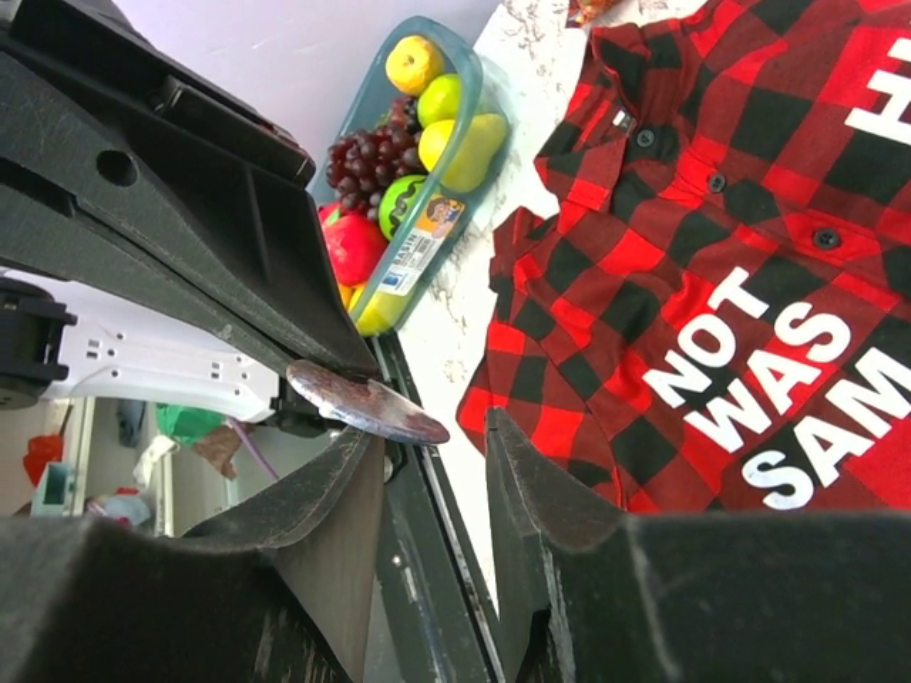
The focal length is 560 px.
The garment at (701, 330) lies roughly 27.4 cm from the fingertips.
